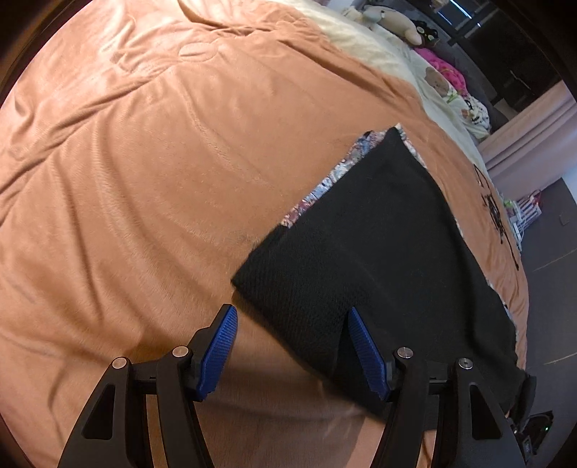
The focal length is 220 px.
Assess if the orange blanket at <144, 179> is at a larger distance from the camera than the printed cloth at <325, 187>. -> no
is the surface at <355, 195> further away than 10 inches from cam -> no
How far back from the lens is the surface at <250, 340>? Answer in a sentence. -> From where the picture was taken, the surface at <250, 340> is about 4.4 inches away.
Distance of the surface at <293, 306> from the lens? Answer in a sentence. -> The camera sees the surface at <293, 306> at a depth of 4.5 inches.
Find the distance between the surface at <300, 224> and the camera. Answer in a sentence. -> The surface at <300, 224> is at a depth of 5.3 inches.
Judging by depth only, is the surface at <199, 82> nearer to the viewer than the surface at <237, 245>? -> no
